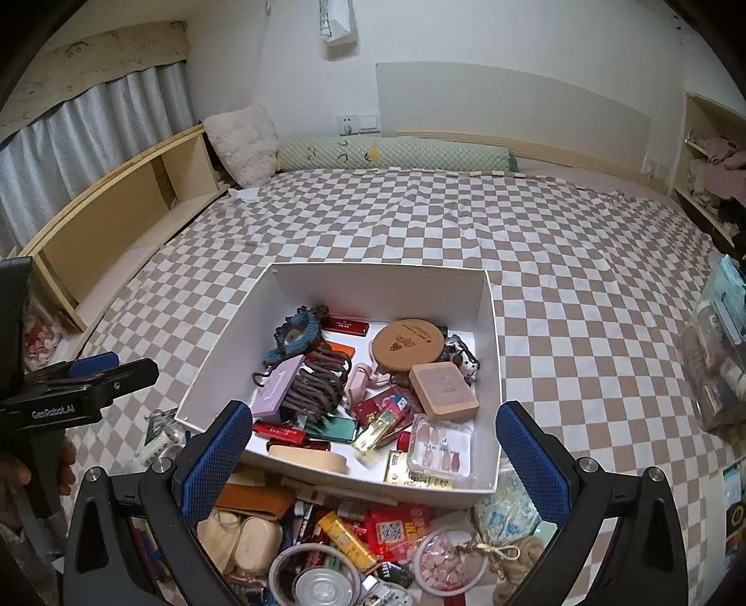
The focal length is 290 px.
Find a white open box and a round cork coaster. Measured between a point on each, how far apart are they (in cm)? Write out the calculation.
White open box: pixel (492, 336), depth ≈ 28.3 cm
Round cork coaster: pixel (408, 345), depth ≈ 38.1 cm
Gap in the image plane ≈ 8.0 cm
Depth gap = 38.1 − 28.3 = 9.8 cm
Distance = √(gap in the image plane² + depth gap²) = √(8.0² + 9.8²) = 12.7 cm
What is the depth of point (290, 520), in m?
0.248
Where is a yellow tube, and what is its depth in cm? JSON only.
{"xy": [347, 536], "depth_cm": 22.8}
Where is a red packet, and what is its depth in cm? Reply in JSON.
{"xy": [396, 527], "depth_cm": 23.3}
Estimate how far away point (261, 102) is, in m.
0.895
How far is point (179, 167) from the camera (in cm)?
80.2
